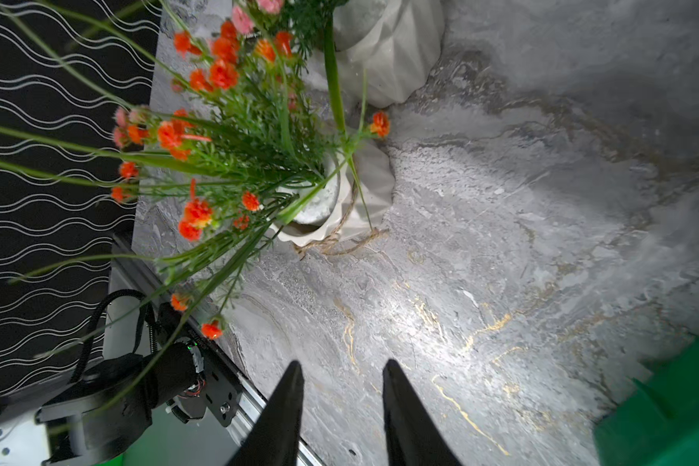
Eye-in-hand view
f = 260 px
> How far does the white pot at (383, 185) sit to either side of the jaws (metres)? Leave out the unit. Use signs: + is right.
+0.03
> In the direction the gripper is pointing, how far off is the white pot at (383, 185) (metres)? Leave out the unit.
0.14
